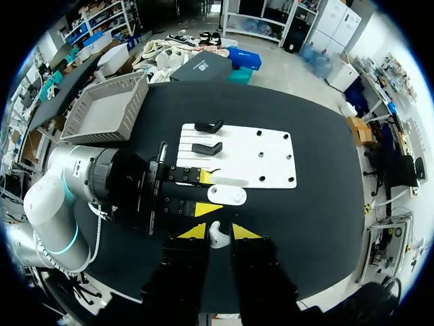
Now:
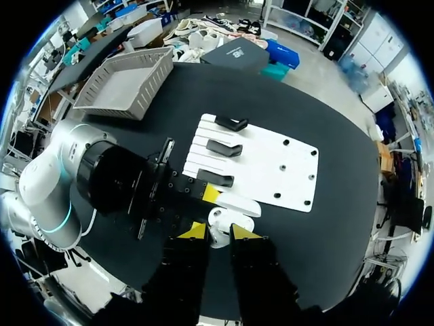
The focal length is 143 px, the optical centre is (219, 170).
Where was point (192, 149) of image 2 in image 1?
[179, 156]
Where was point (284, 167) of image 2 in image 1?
[262, 153]
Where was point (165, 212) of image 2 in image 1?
[170, 201]
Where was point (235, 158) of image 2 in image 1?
[218, 155]
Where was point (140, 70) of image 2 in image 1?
[119, 95]
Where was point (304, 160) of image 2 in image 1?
[279, 144]
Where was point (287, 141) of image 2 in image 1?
[260, 132]
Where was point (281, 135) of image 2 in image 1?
[253, 128]
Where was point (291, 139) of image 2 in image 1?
[263, 129]
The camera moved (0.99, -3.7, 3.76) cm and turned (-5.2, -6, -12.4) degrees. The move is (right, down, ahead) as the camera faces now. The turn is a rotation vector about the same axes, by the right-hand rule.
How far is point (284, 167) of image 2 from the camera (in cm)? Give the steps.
In image 1: (262, 153)
Lens distortion: too large to triangulate
Estimated depth ≈ 28.1 cm
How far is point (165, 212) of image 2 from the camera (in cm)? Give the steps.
In image 1: (170, 201)
Lens distortion: too large to triangulate
Estimated depth ≈ 15.0 cm
